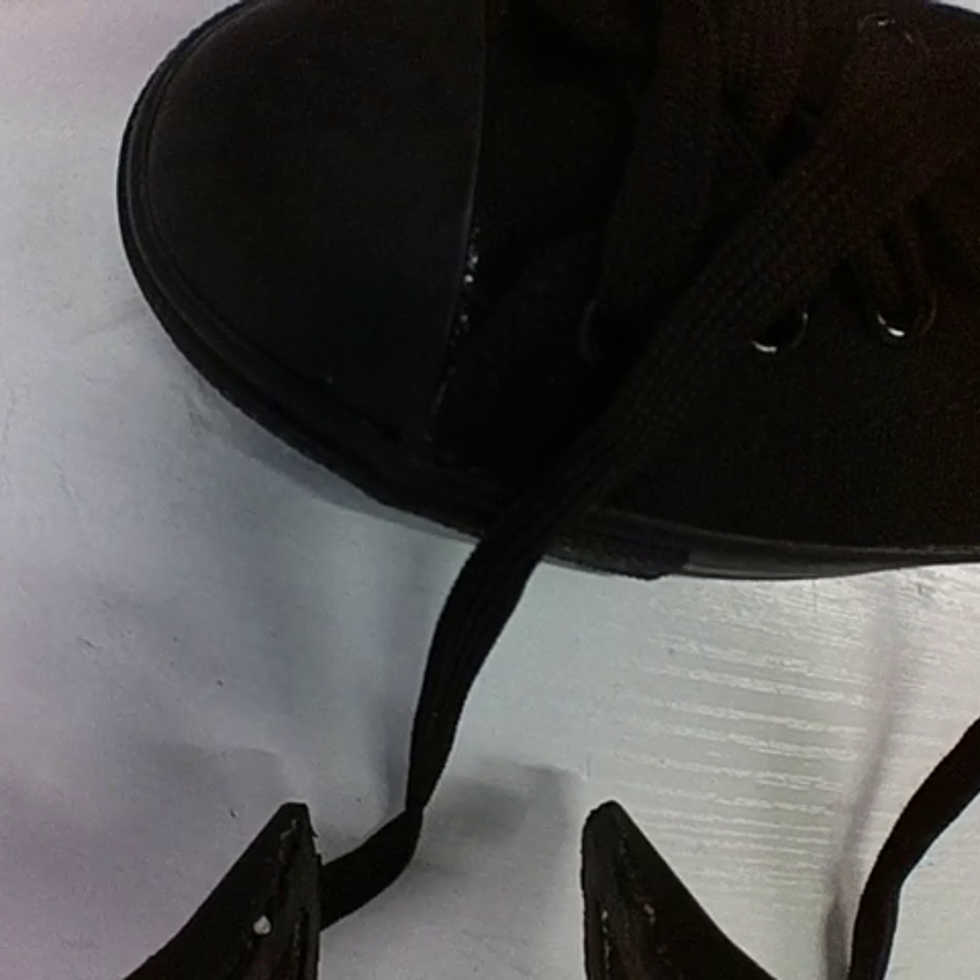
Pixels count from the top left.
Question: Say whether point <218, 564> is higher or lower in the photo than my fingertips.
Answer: In the photo, point <218, 564> appears higher than the fingertips.

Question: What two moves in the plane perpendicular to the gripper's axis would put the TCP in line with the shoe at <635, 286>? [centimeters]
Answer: Shift 1.8 cm right and 7.6 cm up.

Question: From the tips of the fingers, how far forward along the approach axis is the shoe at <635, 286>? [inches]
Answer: About 0.3 in.

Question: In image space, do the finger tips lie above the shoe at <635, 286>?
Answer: No.

